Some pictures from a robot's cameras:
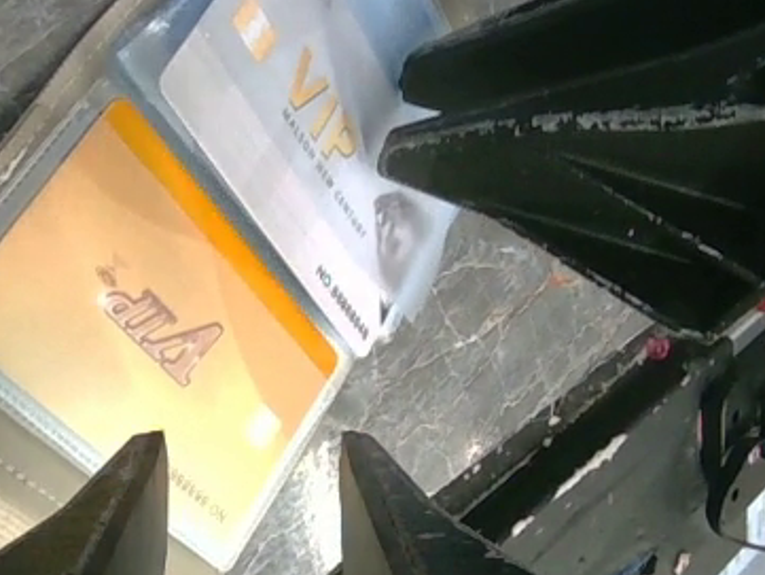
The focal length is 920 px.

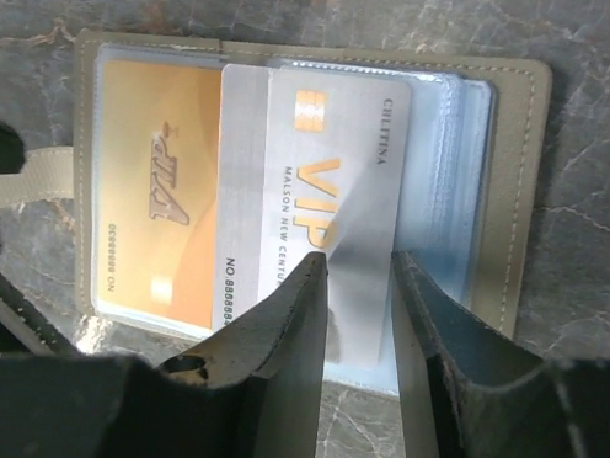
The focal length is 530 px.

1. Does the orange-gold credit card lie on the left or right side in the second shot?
left
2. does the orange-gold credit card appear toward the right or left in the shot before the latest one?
left
